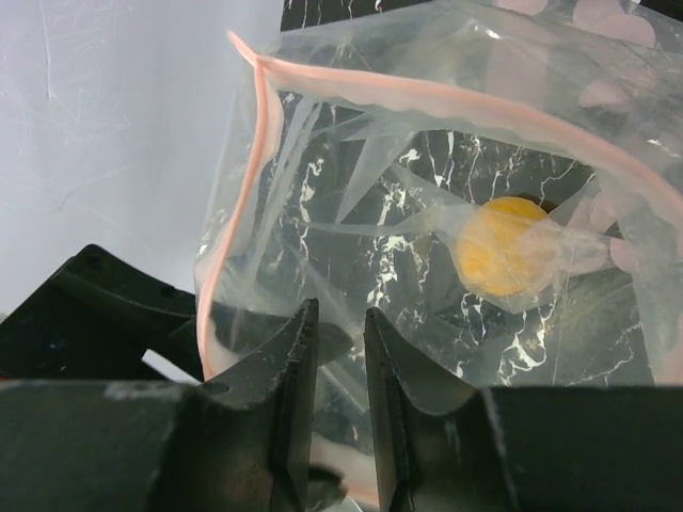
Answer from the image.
I'd like the distance from the camera to the spot at pixel (561, 185).
Answer:
Around 26.7 cm.
Depth to the spot at pixel (558, 438), please.
Answer:
Around 3.2 cm.
How much distance separates the camera from the spot at pixel (122, 497)?
Answer:
Around 3.1 cm.
Which is more close to camera, the spot at pixel (412, 265) or the spot at pixel (83, 450)?
Answer:
The spot at pixel (83, 450).
What's the camera's distance to the spot at pixel (141, 45)?
Answer:
Around 44.1 cm.
